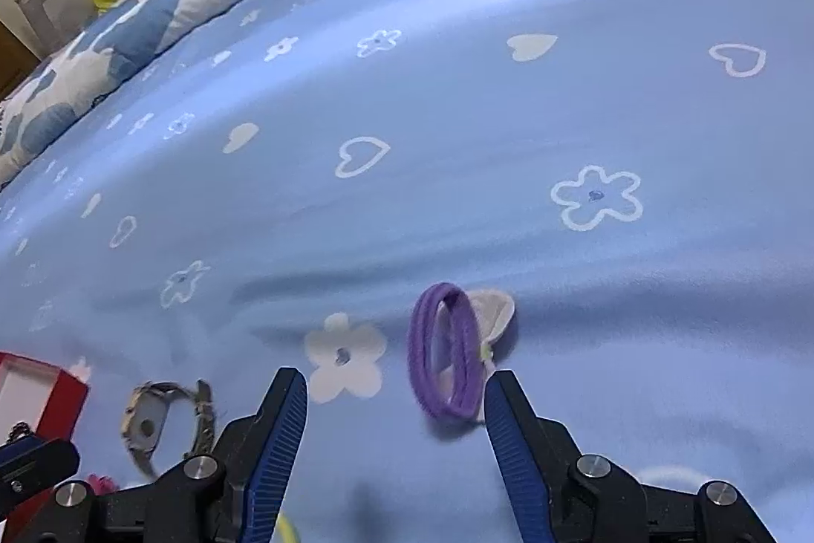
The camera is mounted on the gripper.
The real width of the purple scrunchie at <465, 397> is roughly 1.0 in.
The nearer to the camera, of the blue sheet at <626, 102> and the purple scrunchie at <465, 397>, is the purple scrunchie.
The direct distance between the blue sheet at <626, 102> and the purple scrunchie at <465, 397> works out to 7.0 in.
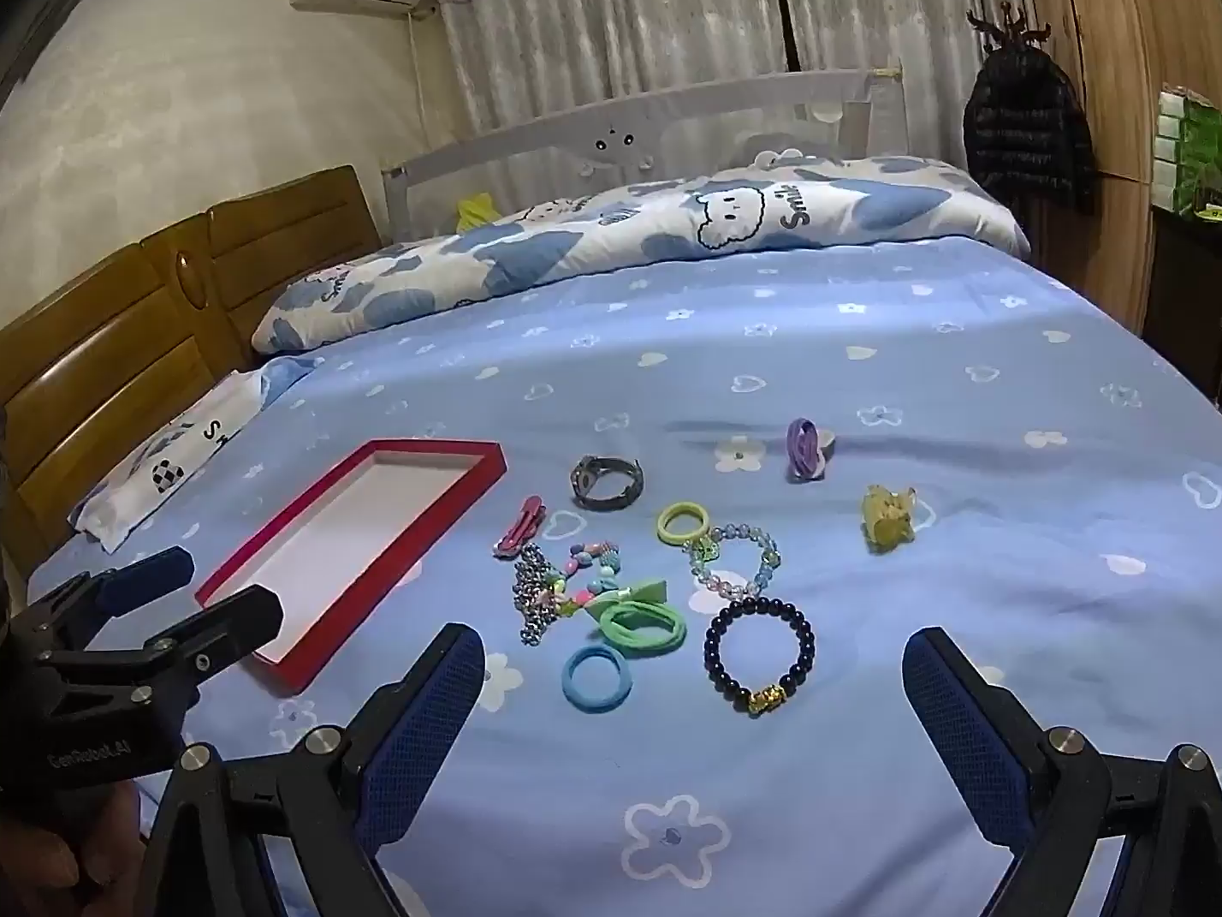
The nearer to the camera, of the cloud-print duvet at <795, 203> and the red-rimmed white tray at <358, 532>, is the red-rimmed white tray.
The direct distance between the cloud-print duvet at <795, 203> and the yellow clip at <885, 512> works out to 36.9 in.
